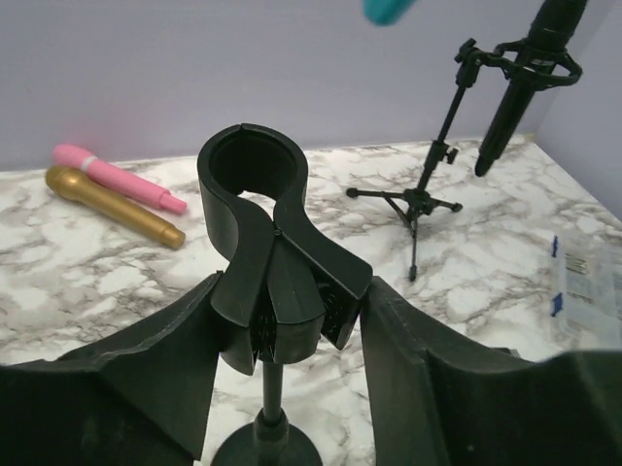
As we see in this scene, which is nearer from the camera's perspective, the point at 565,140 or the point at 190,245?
the point at 190,245

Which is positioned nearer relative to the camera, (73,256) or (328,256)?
(328,256)

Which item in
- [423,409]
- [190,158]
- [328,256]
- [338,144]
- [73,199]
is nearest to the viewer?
[423,409]

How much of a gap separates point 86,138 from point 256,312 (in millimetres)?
631

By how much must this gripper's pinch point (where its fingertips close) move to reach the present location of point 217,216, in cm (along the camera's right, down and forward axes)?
(-3.2, -2.7, 0.3)

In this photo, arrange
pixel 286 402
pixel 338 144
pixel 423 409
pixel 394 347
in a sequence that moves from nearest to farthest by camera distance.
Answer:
1. pixel 423 409
2. pixel 394 347
3. pixel 286 402
4. pixel 338 144

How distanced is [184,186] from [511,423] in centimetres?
63.2

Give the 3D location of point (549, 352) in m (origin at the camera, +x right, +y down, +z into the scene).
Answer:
(0.304, 0.148, 0.485)

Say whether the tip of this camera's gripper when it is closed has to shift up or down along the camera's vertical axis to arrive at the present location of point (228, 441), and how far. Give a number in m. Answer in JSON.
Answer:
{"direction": "down", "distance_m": 0.179}

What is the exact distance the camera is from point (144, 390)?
71 mm

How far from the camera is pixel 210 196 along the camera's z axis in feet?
0.485

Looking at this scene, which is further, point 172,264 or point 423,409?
point 172,264

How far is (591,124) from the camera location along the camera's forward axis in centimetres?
75.5

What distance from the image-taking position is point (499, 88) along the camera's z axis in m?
0.761

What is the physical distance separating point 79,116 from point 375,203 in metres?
0.489

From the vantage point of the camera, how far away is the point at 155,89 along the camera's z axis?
0.585 m

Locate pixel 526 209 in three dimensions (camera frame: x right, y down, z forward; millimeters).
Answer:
(383, -51, 680)

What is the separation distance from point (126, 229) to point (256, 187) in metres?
0.430

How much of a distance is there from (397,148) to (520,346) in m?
0.439

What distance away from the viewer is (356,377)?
0.436 m

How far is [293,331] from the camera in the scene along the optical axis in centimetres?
11.8

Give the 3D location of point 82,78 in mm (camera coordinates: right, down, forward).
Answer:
(-335, -231, 545)

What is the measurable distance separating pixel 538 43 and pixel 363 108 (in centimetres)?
33.5

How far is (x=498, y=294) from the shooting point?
540 mm

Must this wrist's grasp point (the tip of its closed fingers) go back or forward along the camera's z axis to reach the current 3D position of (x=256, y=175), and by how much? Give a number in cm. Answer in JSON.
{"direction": "forward", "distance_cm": 3.6}

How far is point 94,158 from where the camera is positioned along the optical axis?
0.588 m

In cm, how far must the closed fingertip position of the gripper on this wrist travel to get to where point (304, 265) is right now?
2.0
